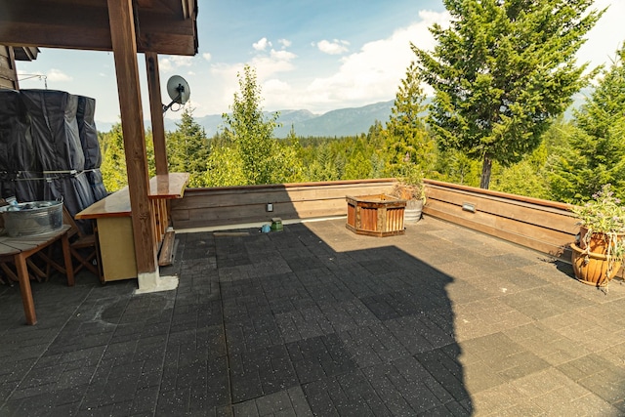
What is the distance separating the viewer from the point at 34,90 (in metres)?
3.53

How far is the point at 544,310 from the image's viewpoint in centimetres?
286

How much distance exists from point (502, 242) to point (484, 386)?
3552 millimetres

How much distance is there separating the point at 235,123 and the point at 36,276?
6.12 m

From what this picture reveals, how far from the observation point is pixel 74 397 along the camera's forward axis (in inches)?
72.4

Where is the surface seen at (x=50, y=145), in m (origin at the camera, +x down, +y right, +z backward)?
(-0.75, -3.15, -3.61)

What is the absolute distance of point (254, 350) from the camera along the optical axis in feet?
7.49

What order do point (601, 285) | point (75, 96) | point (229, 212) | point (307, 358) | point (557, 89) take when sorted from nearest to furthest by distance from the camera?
point (307, 358), point (601, 285), point (75, 96), point (229, 212), point (557, 89)

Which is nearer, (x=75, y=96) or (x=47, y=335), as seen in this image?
(x=47, y=335)

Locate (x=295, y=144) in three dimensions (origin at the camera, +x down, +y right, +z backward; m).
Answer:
(-2.20, -0.58, -10.23)

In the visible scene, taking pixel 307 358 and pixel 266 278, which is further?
pixel 266 278

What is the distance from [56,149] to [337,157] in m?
44.3

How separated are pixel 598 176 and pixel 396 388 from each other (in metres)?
13.9

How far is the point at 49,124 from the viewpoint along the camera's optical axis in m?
3.59

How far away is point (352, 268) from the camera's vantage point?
386 centimetres

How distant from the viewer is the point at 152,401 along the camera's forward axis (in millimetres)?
1803

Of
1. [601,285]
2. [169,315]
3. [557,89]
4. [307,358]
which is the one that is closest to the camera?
[307,358]

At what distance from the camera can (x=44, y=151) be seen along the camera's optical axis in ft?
11.7

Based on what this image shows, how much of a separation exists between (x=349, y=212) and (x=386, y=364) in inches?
147

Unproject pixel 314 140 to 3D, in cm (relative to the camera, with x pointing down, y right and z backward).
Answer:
(-1742, 62, -7650)

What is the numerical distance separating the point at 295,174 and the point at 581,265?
29.2 ft

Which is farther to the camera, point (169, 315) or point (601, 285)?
point (601, 285)

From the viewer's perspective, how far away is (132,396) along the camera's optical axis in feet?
6.08
